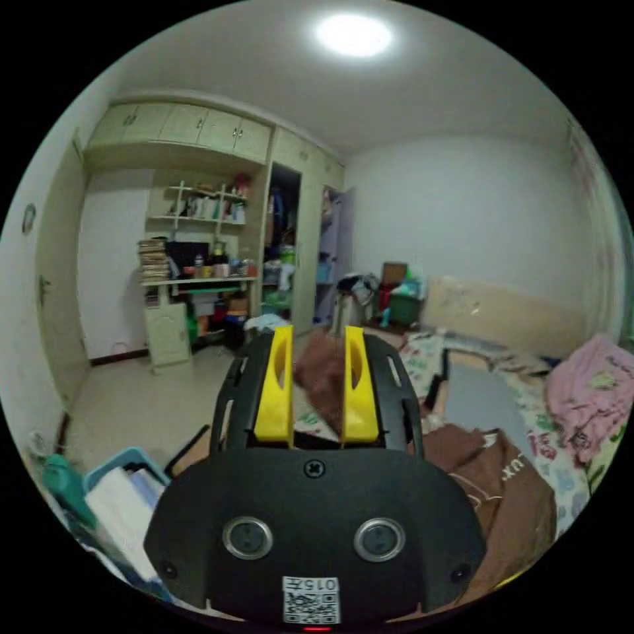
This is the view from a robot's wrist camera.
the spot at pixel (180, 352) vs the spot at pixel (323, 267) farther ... spot at pixel (323, 267)
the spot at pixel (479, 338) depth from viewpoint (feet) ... 5.1
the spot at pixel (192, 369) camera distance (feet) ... 5.4
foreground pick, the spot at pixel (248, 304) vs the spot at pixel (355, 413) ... spot at pixel (355, 413)
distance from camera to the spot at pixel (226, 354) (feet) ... 6.7
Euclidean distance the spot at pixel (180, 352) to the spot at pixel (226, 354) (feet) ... 1.9
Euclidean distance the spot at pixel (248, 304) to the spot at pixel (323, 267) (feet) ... 4.2
